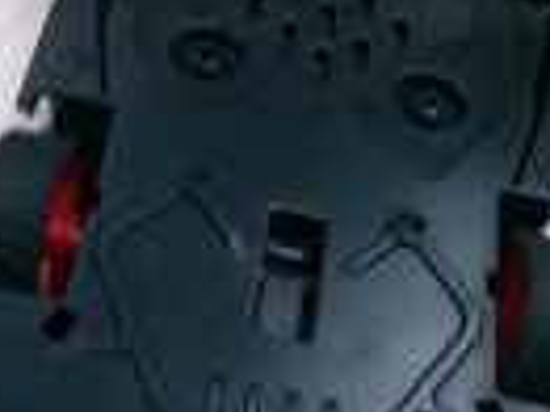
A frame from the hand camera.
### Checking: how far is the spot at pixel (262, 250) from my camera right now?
8.6 centimetres

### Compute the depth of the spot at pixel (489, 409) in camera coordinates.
8.2 centimetres

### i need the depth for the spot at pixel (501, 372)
8.7 centimetres

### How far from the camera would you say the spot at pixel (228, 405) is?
7.7 centimetres

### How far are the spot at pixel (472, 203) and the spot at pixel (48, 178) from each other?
4.2 centimetres

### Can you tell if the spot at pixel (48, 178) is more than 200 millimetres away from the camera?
nope

